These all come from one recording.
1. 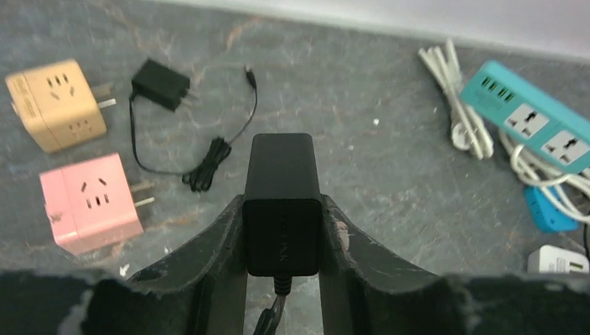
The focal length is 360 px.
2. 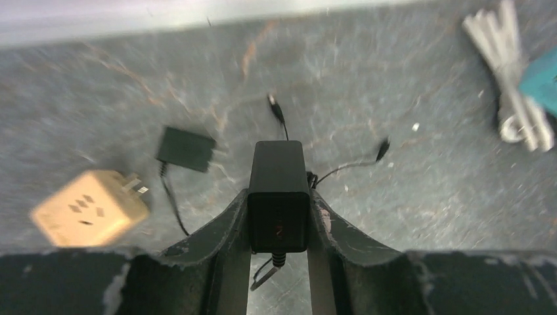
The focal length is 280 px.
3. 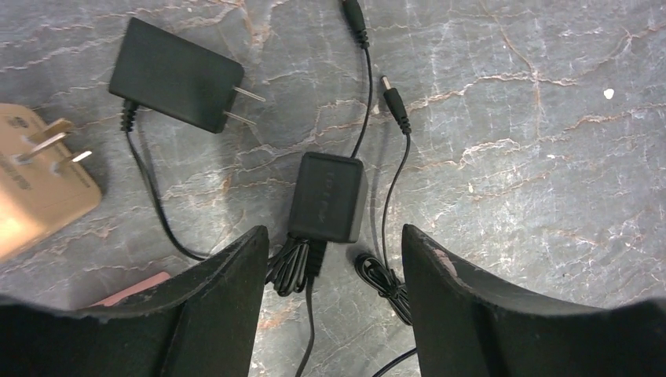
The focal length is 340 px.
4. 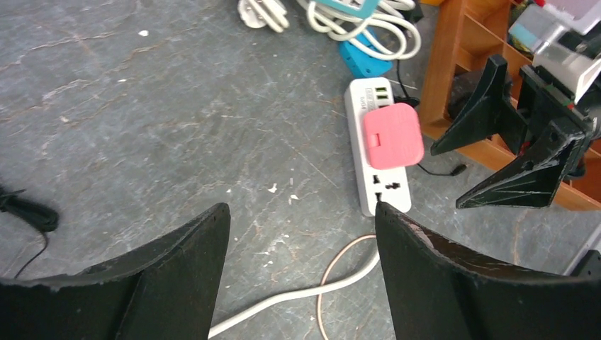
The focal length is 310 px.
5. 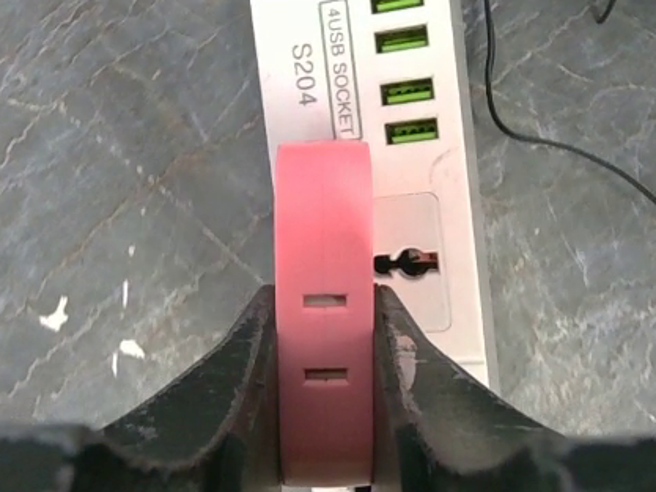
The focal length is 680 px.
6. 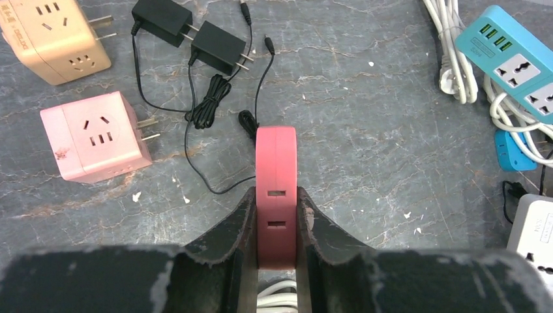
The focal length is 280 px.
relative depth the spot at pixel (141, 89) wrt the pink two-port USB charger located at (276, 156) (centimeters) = 17.9
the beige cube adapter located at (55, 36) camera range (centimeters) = 22.7
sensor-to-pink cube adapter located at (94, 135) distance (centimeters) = 22.2
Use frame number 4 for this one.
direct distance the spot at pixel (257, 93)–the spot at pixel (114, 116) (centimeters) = 14.0
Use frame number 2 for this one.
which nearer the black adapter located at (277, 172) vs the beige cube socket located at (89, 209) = black adapter
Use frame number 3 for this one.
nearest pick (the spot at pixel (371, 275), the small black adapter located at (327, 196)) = small black adapter located at (327, 196)
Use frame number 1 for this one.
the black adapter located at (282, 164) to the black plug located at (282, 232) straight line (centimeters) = 3.7
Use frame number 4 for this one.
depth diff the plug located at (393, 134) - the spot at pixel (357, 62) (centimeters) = -6.0
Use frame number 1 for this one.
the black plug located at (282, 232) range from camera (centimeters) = 10.2
